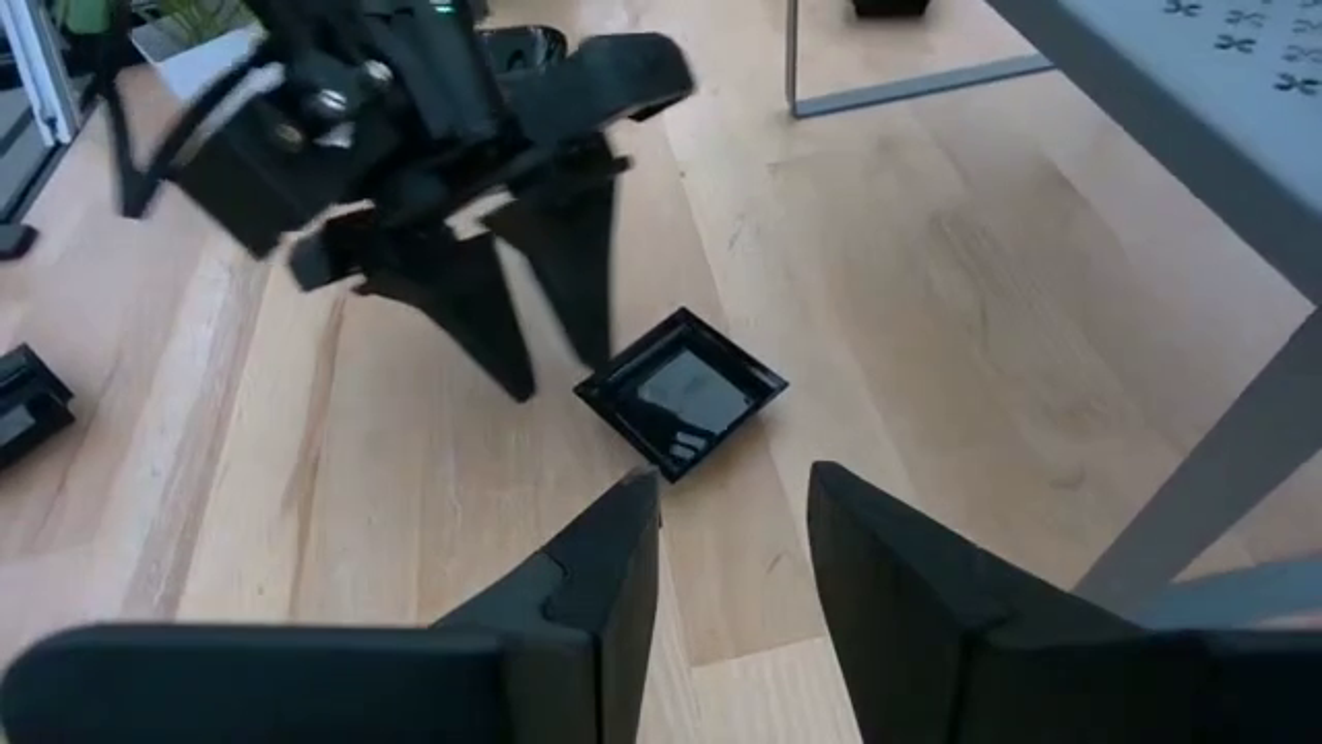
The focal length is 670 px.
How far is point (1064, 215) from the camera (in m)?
0.321
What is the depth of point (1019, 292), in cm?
29.5
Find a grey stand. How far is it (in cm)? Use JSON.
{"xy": [883, 94], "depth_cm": 40.0}
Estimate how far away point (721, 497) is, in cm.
25.4
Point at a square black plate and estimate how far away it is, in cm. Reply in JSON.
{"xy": [682, 389], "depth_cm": 27.5}
